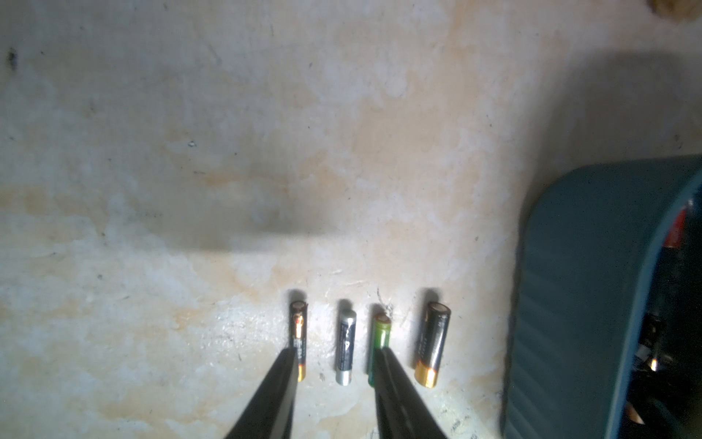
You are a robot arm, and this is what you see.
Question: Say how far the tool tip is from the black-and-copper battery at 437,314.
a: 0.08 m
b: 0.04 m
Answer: a

